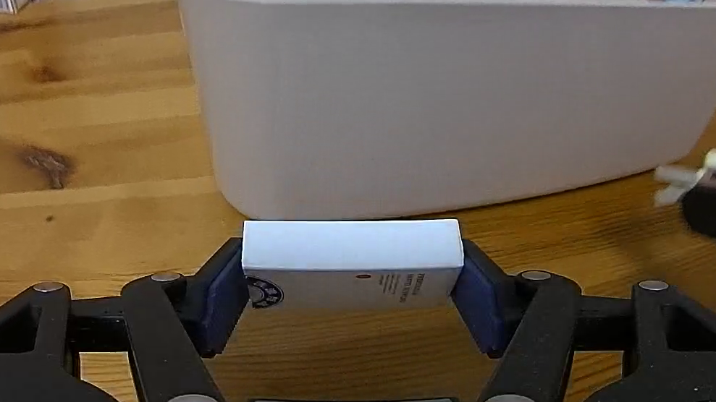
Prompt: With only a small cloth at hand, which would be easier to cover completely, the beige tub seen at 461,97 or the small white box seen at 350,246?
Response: The small white box

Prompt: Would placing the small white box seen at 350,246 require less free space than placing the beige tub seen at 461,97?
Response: Yes

